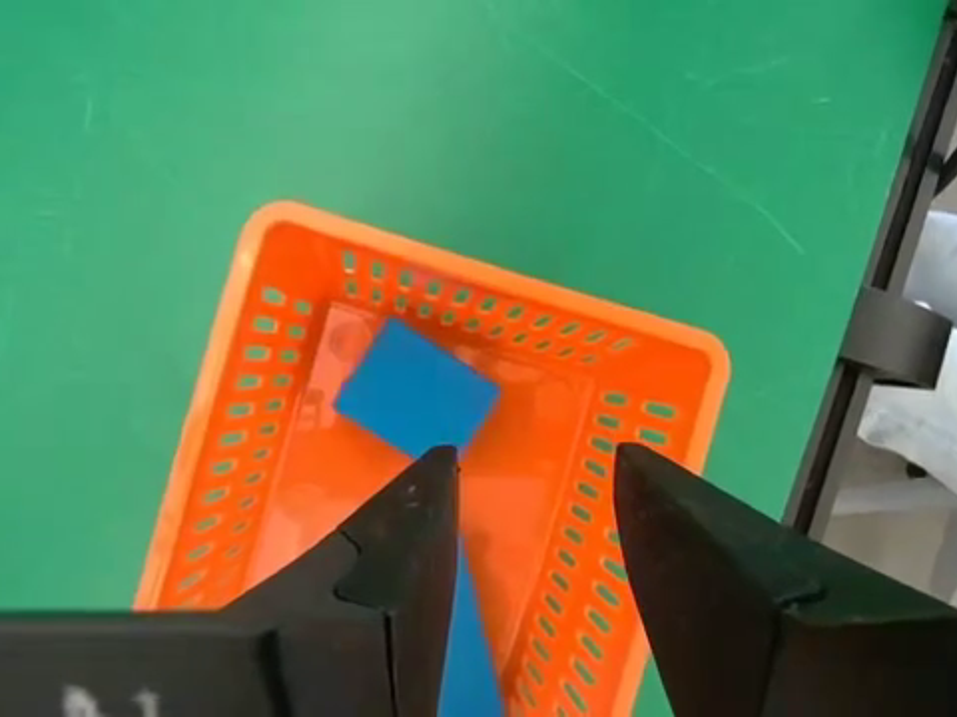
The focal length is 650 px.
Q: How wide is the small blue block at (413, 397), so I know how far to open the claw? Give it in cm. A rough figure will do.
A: about 4 cm
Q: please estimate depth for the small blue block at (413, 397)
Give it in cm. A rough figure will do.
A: about 18 cm
